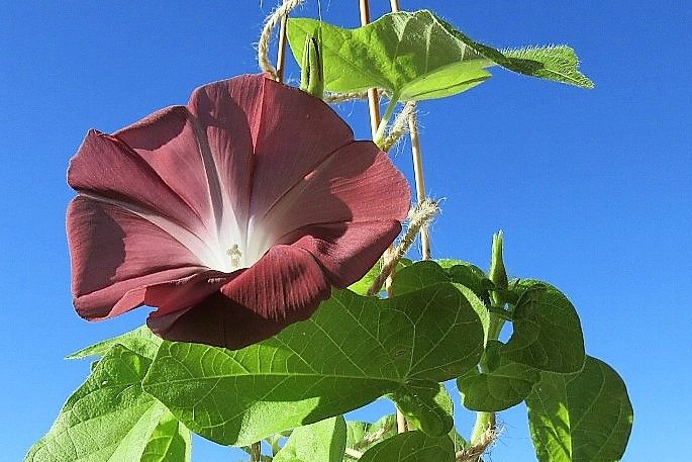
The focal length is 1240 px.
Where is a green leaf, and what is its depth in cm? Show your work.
Pixel: (319, 363)
Opposite edges: (165, 402), (480, 324)
Span in pixels = sqrt((480 - 165)^2 + (402 - 324)^2) = 325 px
True span ≈ 9.6 cm
Depth = focal length * true span / span in pixels = 1240 * 9.6 / 325 = 36.6 cm
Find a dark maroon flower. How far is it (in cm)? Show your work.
Pixel: (228, 214)
Opposite edges: (71, 245), (401, 178)
Span in pixels = sqrt((401 - 71)^2 + (245 - 178)^2) = 337 px
True span ≈ 9.7 cm
Depth = focal length * true span / span in pixels = 1240 * 9.7 / 337 = 35.7 cm
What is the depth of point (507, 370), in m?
0.428
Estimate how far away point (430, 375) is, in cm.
37.4
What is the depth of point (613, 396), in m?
0.484
